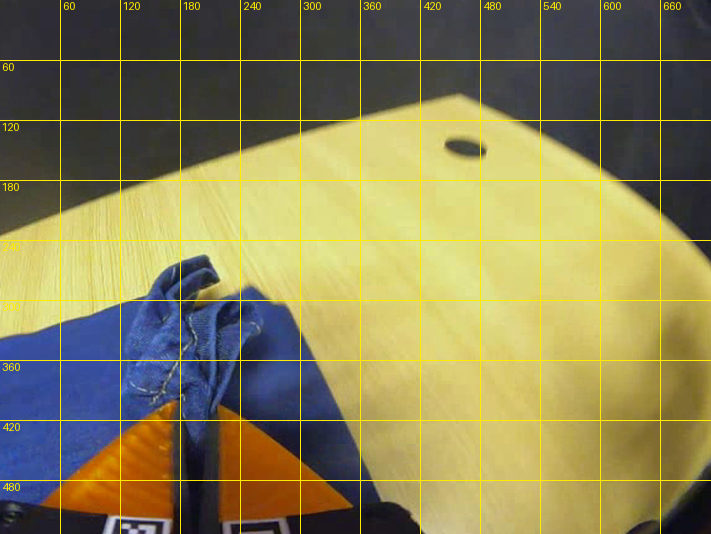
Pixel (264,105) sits 43.4 centimeters from the camera.
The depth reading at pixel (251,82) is 39.9 centimeters.
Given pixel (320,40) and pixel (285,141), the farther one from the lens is pixel (285,141).
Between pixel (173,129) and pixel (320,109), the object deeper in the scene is pixel (320,109).
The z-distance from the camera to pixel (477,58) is 55.7 centimeters.
